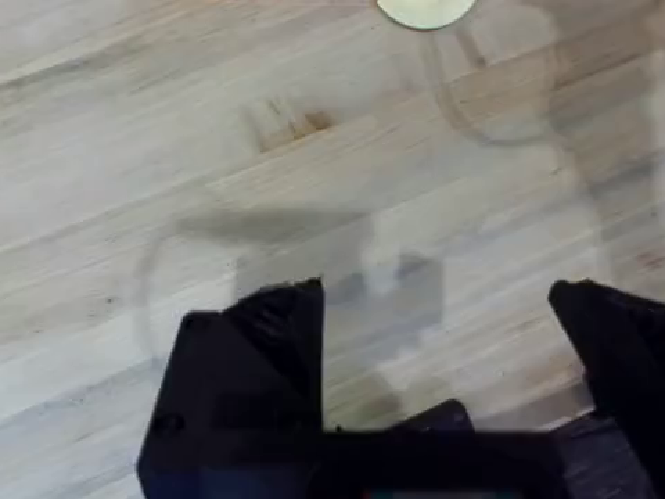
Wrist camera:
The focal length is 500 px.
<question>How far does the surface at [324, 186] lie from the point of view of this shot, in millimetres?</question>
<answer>479 mm</answer>
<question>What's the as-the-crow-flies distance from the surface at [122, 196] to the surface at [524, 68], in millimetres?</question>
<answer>404 mm</answer>
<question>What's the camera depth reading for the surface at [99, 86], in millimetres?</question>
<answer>453 mm</answer>
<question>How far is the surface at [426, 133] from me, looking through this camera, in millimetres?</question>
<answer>491 mm</answer>
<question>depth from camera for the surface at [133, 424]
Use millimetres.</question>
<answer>457 mm</answer>
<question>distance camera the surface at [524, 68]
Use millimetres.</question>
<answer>503 mm</answer>
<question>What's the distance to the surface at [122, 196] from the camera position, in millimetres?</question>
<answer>456 mm</answer>
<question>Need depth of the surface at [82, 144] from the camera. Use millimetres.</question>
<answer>451 mm</answer>
